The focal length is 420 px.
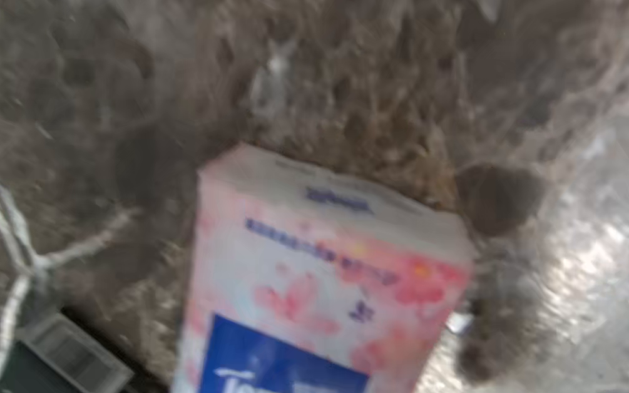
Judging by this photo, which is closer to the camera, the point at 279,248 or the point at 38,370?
the point at 279,248

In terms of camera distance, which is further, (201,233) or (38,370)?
(38,370)

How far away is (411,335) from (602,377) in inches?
2.15

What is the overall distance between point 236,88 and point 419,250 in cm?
5.5

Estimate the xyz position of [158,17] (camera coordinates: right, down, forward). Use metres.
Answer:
(-0.038, -0.040, 0.100)

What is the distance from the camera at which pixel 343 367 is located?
8.7 cm

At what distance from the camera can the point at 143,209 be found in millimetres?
117

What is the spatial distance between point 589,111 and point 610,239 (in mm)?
26

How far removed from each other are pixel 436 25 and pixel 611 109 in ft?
0.12

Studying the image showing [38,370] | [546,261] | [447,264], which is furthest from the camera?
[38,370]

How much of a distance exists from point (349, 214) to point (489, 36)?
44 mm

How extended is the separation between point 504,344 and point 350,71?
2.81 inches

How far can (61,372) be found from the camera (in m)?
0.12

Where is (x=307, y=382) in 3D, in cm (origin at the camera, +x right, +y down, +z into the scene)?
(-0.2, 3.7, 9.0)

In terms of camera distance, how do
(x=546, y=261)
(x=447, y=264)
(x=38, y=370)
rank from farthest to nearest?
1. (x=38, y=370)
2. (x=546, y=261)
3. (x=447, y=264)

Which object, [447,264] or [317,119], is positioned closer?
[447,264]

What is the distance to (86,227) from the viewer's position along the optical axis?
0.12 meters

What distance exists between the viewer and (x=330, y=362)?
0.09 metres

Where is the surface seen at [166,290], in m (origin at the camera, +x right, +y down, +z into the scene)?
(-0.045, 0.026, 0.124)

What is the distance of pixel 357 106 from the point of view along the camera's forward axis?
0.10 m

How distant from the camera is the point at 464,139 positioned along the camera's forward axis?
94 millimetres

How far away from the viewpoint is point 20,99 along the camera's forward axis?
0.377ft

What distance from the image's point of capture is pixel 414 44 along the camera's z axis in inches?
3.55
